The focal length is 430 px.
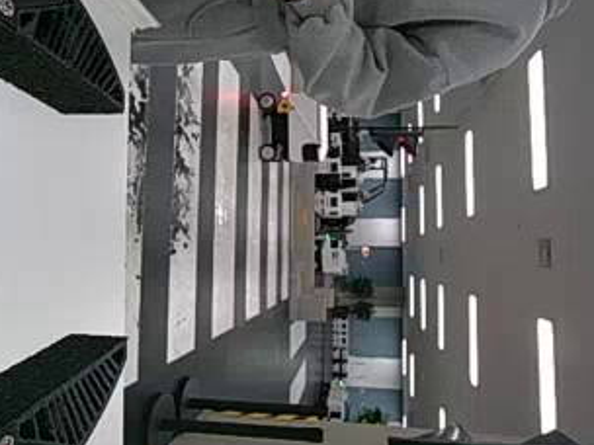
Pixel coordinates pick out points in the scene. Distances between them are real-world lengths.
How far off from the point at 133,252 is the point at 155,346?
0.558 meters

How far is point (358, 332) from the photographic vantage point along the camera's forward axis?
1363.4 centimetres

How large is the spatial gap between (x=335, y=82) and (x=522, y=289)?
430.9 cm

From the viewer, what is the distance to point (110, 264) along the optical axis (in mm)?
544

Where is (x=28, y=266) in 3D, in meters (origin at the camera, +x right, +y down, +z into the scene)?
(-0.265, 0.044, 0.407)

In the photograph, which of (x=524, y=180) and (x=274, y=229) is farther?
(x=274, y=229)

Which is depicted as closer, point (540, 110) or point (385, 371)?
point (540, 110)

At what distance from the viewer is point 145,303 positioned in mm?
2135

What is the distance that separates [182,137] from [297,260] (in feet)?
15.143

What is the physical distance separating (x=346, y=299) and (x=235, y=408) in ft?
36.920

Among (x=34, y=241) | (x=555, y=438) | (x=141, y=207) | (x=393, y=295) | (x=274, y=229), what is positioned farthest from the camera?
(x=393, y=295)

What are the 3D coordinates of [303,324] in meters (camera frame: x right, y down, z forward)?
(0.123, 1.978, 8.186)

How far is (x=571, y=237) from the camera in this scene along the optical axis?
3.348 metres

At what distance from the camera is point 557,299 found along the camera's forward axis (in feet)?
11.675

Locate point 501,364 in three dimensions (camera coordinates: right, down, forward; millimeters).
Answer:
(2334, 1627, 4919)

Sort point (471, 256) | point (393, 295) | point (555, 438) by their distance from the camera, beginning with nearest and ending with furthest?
point (555, 438) → point (471, 256) → point (393, 295)

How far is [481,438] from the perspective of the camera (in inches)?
102.39

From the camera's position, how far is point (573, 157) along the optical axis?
333.8cm

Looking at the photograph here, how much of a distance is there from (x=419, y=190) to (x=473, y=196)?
18.111 feet

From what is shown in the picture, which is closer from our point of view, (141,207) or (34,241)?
(34,241)

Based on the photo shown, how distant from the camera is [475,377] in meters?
5.872

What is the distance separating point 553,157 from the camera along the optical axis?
3664 mm

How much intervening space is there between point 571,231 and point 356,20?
333.6 centimetres
